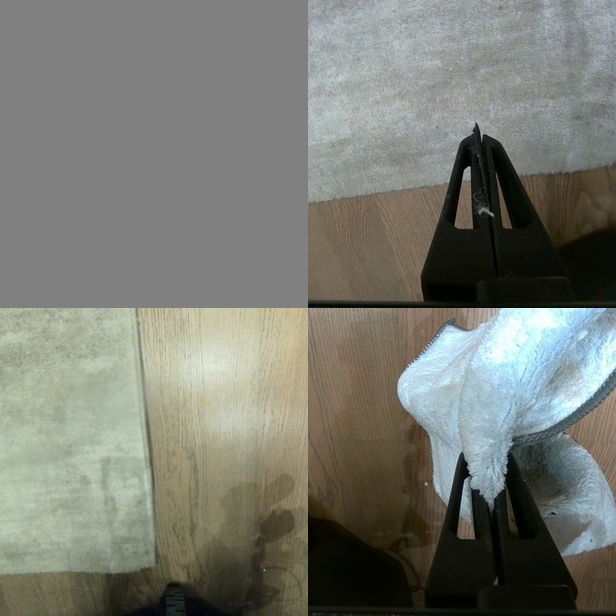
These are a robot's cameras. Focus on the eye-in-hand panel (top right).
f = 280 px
What's the length of the vector from the rug at (395, 85) to the spot at (563, 162), in centimetres? Return JSON.
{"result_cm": 30.3}
distance camera the spot at (614, 147)
Give it in centimetres. Return JSON.
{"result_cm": 46.1}
Could you work out the distance between the spot at (338, 203) and the spot at (536, 160), in centimetres? Return JSON.
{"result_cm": 38.6}
